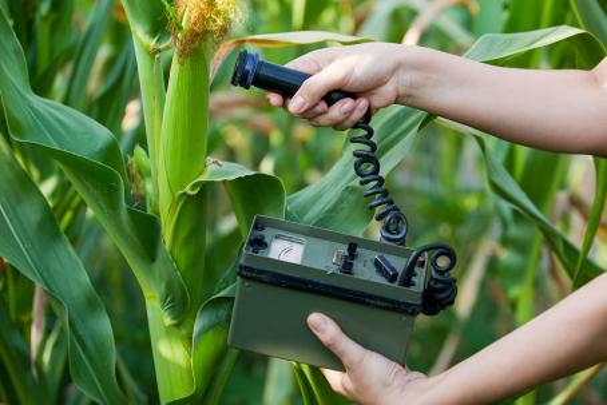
Along the camera's viewing axis, the black probe is 1.6 meters out.
The estimated depth of the green leaf at (403, 128) from the camera is 1.8 meters.
Between the surface at (448, 292) and the green leaf at (403, 128), the distance is 0.3 meters.
The z-distance from the camera to the surface at (336, 60) is 1.5 meters.
Relative to the camera, the surface at (578, 99) sits at a depth of 1.6 meters.
Along the camera's viewing axis, the surface at (167, 183) is 1.6 meters out.
